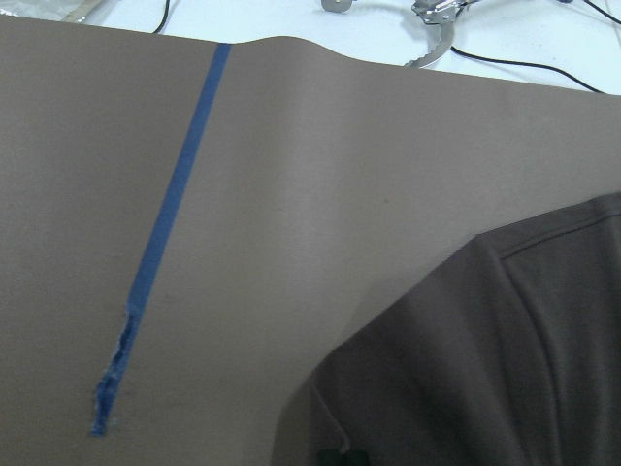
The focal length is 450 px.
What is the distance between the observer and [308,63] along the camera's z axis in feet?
1.03

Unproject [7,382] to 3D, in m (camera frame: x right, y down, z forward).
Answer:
(-0.138, 0.066, 0.203)

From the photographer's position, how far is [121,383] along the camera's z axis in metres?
0.21

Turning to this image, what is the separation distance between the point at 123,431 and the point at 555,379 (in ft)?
0.67

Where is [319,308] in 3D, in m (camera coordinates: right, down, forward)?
(0.004, 0.037, 0.230)

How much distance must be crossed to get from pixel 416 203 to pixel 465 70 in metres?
0.29

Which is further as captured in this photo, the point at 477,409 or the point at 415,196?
the point at 415,196

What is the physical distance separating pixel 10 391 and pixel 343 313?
157 millimetres

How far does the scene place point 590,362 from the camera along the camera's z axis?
0.23 metres

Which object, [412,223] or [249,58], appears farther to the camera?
[249,58]

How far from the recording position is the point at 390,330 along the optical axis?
225 mm

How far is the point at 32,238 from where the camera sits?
23.9 cm

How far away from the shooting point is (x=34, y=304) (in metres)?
0.22

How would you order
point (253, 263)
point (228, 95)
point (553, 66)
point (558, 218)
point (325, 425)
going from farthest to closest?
point (553, 66) > point (228, 95) > point (558, 218) > point (253, 263) > point (325, 425)

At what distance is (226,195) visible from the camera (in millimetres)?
259

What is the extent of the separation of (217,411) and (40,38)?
284 millimetres

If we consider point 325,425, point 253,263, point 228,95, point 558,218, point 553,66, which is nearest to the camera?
point 325,425

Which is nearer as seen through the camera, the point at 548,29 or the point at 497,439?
the point at 497,439

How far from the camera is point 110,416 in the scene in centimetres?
19.9

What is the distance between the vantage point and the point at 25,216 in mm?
245

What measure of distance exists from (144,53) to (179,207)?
13.1cm

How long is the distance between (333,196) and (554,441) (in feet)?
0.54

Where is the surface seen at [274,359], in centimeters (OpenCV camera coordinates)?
(-1.8, 5.9, 21.6)
